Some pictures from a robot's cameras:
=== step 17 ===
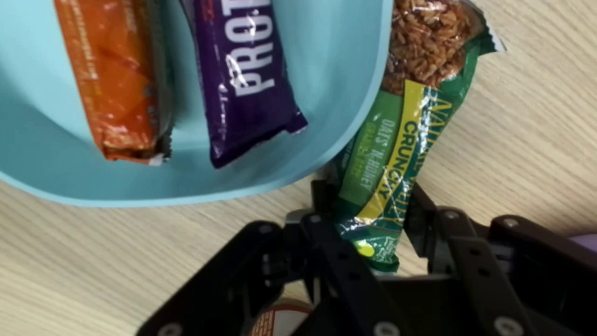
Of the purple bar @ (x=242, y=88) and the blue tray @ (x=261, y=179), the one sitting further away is the blue tray.
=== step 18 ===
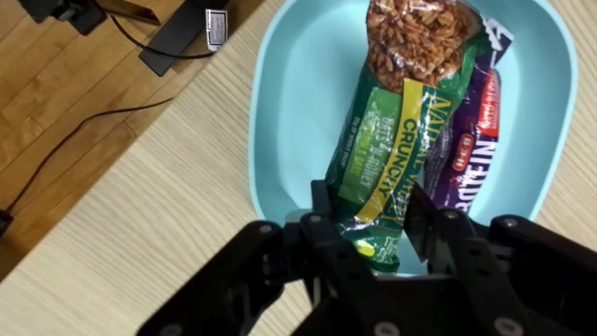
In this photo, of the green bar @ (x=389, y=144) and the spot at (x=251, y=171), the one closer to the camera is the green bar @ (x=389, y=144).
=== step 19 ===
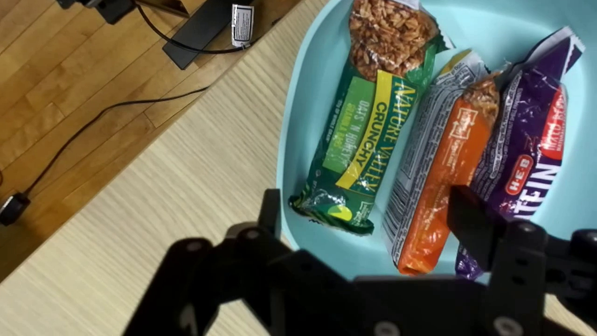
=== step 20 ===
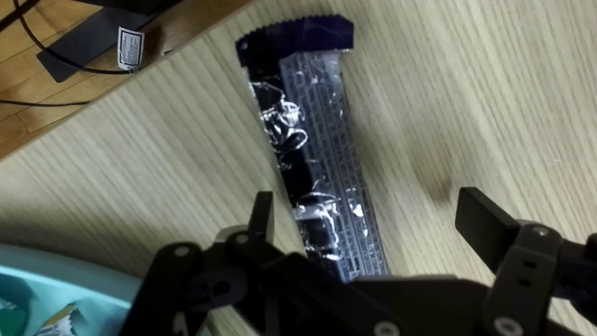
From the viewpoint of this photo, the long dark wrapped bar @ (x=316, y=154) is 6 inches away.
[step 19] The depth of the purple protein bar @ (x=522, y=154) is 7 inches.
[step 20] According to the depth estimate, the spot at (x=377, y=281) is 4 inches from the camera.
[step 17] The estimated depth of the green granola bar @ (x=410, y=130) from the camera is 5 inches.
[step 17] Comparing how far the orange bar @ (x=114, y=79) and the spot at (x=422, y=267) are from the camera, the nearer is the orange bar @ (x=114, y=79).
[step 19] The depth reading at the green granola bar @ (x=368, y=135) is 7 inches.
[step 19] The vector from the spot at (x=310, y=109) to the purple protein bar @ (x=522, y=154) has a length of 5 inches.
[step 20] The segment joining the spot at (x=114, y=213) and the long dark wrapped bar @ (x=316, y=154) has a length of 4 inches.
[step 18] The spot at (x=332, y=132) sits 9 inches from the camera.
